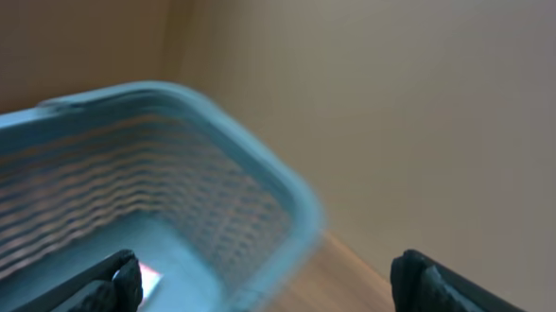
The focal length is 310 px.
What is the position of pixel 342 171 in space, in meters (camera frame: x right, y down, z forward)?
(0.137, 0.033, 0.654)

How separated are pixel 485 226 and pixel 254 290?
1.549 ft

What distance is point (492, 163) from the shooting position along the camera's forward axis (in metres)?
0.491

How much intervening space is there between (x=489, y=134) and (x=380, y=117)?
0.551 feet

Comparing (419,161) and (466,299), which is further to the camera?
(419,161)

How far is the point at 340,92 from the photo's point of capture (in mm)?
586

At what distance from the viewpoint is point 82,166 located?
0.386 metres

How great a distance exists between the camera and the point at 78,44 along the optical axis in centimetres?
53.7

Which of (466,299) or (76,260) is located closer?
(466,299)

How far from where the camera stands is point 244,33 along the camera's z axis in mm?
653

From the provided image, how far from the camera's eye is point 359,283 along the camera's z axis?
658mm

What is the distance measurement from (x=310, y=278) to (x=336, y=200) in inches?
6.95

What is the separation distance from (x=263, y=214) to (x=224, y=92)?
0.429 metres

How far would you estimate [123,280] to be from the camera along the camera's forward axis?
8.5cm

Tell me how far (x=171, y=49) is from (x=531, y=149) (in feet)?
2.334

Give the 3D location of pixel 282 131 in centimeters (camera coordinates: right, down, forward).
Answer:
(0.9, -5.5, 70.2)

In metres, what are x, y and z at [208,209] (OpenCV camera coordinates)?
(-0.107, 0.082, 0.469)

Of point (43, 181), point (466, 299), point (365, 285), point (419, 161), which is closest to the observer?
point (466, 299)

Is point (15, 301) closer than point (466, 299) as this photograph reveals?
No

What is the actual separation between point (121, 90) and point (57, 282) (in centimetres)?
28.1

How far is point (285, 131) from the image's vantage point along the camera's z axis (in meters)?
0.699

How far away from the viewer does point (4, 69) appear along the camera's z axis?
18.76 inches

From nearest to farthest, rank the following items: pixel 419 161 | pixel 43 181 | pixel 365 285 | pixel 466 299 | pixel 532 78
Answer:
1. pixel 466 299
2. pixel 43 181
3. pixel 532 78
4. pixel 419 161
5. pixel 365 285
